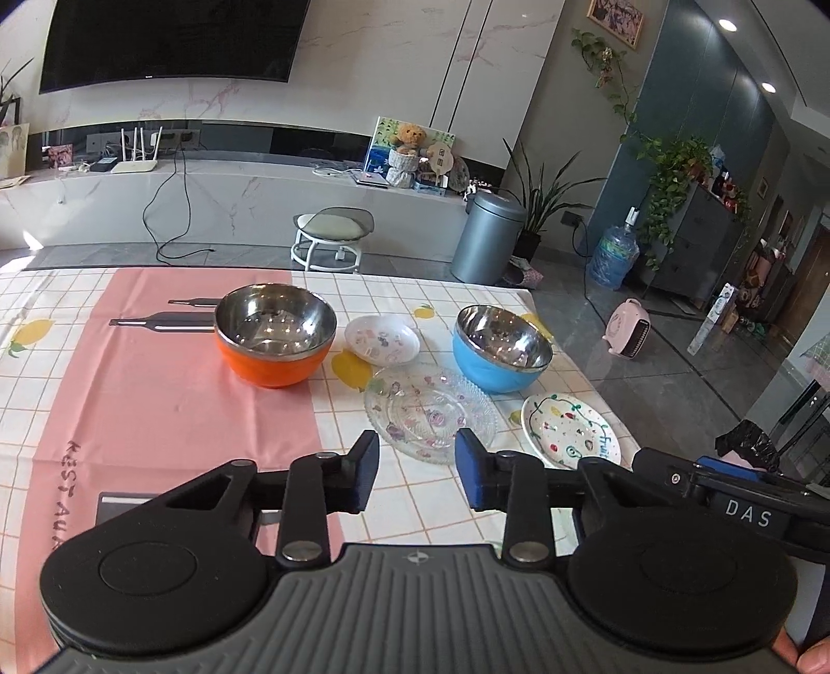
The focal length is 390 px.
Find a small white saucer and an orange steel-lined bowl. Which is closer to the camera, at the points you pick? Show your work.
Small white saucer: pixel (382, 340), depth ≈ 48.7 cm
Orange steel-lined bowl: pixel (275, 337), depth ≈ 38.1 cm
Compare the depths: 38.1 < 48.7
Closer: orange steel-lined bowl
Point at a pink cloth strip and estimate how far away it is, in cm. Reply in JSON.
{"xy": [155, 404], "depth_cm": 30.7}
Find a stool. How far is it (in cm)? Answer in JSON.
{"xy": [332, 234], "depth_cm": 125.3}
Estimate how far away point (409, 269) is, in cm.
163.7
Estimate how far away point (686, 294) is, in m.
2.627
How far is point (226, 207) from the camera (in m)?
1.309
